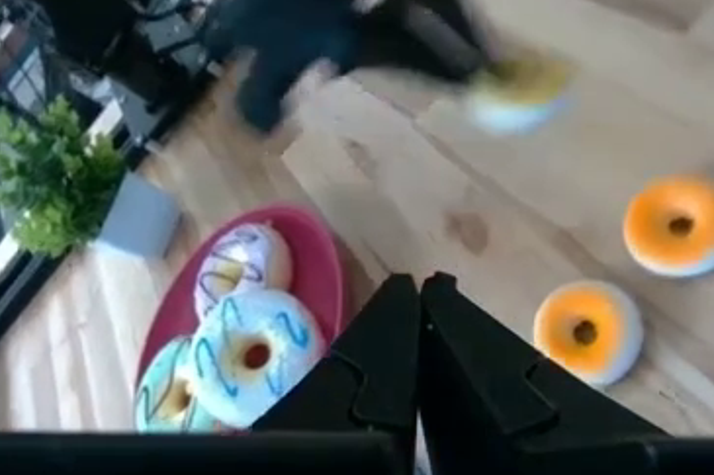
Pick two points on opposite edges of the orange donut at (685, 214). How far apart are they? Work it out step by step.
Real size ≈ 4.7 cm
Edges: (683, 176), (683, 276)
Size in pixels = 276 − 176 = 100 px
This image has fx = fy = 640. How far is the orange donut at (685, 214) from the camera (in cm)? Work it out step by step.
Depth = focal length × real size / size in pixels = 640 × 4.7 / 100 = 30.1 cm
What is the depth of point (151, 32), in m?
0.716
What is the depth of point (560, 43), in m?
0.395
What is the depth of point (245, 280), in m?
0.434
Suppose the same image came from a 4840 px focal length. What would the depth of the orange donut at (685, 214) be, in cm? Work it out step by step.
Depth = focal length × real size / size in pixels = 4840 × 4.7 / 100 = 227.5 cm
